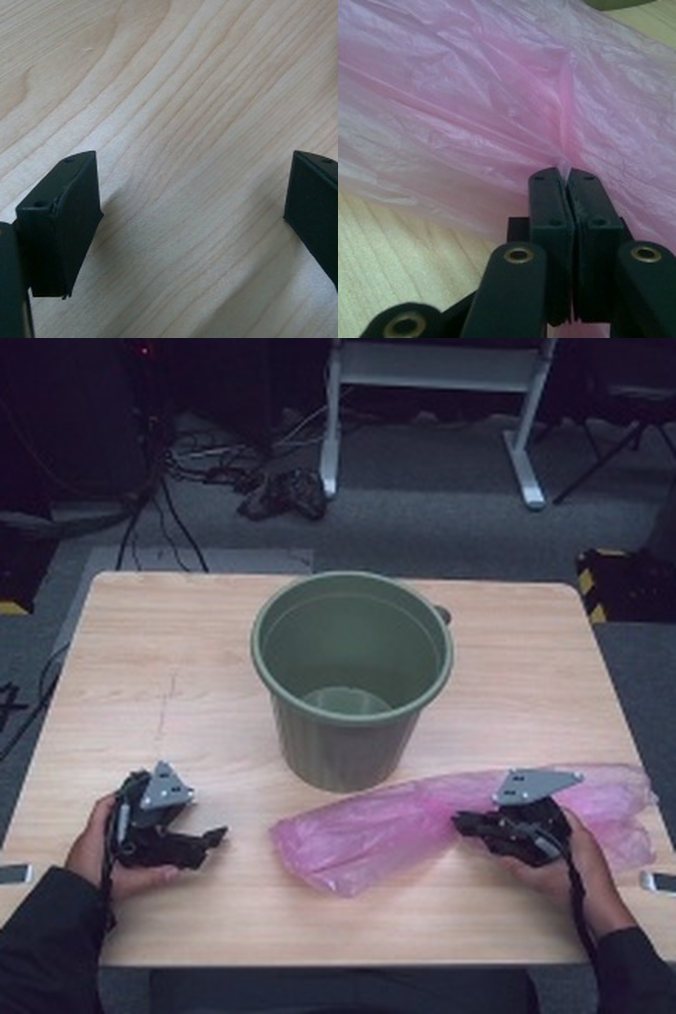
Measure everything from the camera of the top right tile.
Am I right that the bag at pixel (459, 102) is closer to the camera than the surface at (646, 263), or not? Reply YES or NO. NO.
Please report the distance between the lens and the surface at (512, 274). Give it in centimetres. 6.4 centimetres.
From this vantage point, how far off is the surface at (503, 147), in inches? It's about 4.4 inches away.
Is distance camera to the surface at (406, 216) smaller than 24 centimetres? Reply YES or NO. YES.
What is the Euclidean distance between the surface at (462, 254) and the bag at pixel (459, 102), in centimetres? Estimated: 5.2 centimetres.
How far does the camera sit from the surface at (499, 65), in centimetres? Looks like 13.4 centimetres.
